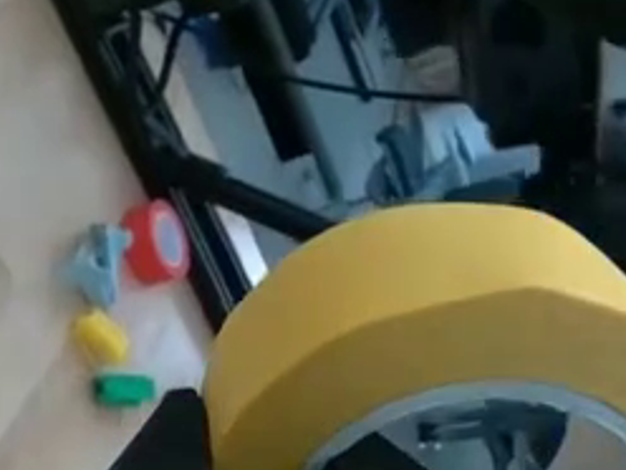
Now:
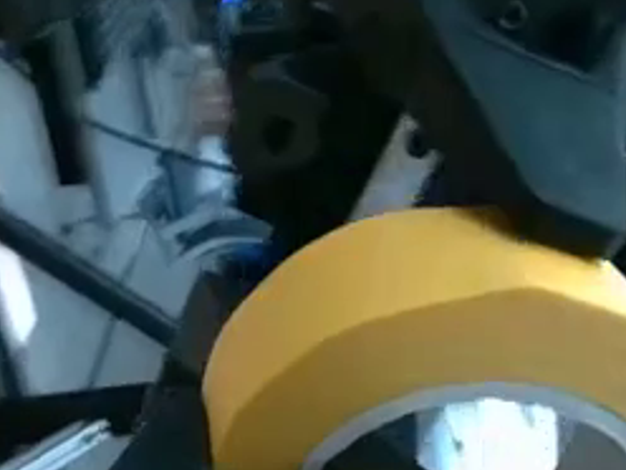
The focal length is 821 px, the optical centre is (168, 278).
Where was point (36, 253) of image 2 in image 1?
[270, 215]
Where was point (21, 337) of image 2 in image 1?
hidden
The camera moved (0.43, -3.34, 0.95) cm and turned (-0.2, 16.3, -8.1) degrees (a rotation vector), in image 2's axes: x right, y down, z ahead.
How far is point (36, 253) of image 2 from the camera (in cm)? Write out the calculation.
Match in image 1: (270, 215)
Lens distortion: small
Without the rotation = (270, 215) rotated by (0.2, -16.3, 8.1) degrees = (44, 210)
Disparity in y = 210 - 253 = -43 px
Pixels from centre = 210 - 278 = -68 px
Depth = (focal length * move down - pixels from centre * move ahead) / disparity = (821 * (-3.34) - (-68) * 0.95) / (-43) = (-2742.14 - (-64.6)) / (-43) = -2677.54 / (-43) = 62.3 cm
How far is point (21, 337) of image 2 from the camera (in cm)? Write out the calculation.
Match in image 1: hidden, so can't triangulate
Depth ~ 74.9 cm
